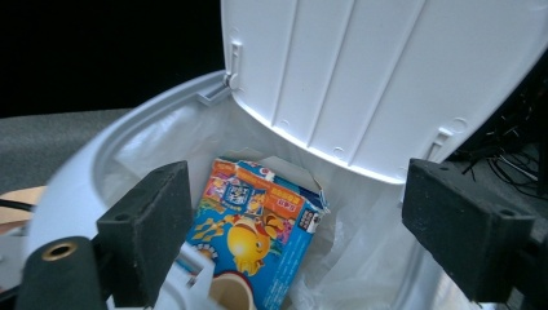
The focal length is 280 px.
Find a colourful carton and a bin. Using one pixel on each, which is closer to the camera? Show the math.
Colourful carton: at (259, 215), depth ≈ 26.2 cm
Bin: at (359, 84), depth ≈ 16.6 cm
Comparison: 16.6 < 26.2
Closer: bin
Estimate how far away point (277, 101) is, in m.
0.205
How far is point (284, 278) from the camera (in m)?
0.255
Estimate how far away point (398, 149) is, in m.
0.172
